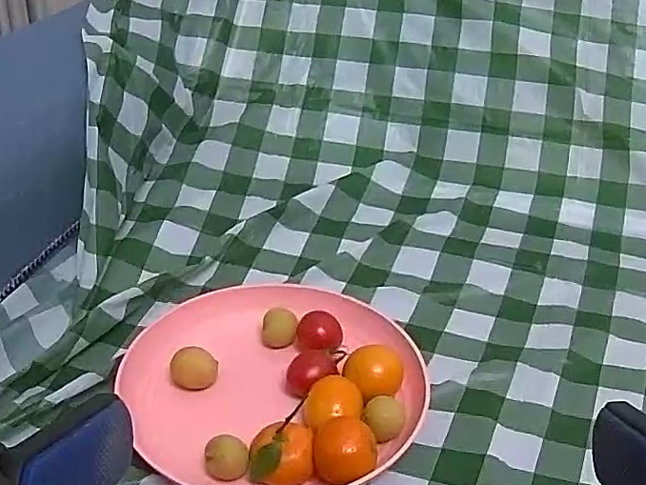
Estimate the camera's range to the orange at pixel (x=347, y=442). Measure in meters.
0.383 meters
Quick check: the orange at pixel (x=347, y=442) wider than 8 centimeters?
No
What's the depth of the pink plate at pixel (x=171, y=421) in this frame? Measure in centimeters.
43.3 centimeters
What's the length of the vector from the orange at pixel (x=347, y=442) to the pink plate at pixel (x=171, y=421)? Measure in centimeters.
12.3 centimeters
